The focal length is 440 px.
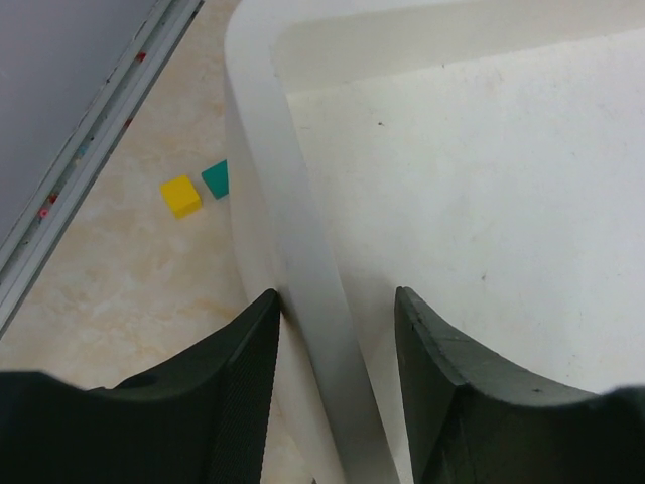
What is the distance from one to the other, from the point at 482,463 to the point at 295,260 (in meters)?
0.074

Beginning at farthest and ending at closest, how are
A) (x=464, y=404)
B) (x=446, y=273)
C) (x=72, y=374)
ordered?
(x=72, y=374) → (x=446, y=273) → (x=464, y=404)

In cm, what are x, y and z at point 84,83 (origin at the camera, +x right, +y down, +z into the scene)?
(-22.7, -15.1, 42.0)

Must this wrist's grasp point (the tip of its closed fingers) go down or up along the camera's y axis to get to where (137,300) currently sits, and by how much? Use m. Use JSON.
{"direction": "down", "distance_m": 0.029}

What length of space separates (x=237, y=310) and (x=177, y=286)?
0.175 ft

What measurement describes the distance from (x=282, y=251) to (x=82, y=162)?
15.02 inches

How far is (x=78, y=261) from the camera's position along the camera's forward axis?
0.362 metres

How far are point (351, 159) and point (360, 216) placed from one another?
0.023 m

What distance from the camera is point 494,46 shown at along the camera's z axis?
0.597 feet

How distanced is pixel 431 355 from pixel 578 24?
180mm

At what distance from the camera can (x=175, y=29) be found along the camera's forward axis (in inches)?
18.14

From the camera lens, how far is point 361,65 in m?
0.167

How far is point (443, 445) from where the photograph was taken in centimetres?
7.9

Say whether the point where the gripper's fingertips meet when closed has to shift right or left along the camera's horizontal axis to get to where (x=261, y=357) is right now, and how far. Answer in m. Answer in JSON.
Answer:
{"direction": "left", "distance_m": 0.020}

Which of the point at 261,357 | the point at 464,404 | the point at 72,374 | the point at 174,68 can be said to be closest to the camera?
the point at 464,404

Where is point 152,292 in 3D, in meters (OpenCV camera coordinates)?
(-0.141, 0.042, 0.367)

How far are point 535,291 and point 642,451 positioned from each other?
0.148 meters

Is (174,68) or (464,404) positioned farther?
(174,68)

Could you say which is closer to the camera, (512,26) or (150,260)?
(512,26)

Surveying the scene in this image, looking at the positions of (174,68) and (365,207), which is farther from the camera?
(174,68)

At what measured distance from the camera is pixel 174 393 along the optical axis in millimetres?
62

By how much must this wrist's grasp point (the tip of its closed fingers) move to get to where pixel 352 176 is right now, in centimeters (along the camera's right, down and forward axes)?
(0.6, -4.4, 1.8)

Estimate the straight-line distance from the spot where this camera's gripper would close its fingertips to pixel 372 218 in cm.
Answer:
3.6

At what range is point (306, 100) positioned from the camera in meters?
0.170

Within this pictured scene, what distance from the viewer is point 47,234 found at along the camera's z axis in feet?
1.248

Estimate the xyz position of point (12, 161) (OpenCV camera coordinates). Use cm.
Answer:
(-26.1, -6.8, 37.2)

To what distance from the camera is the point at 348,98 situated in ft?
0.567
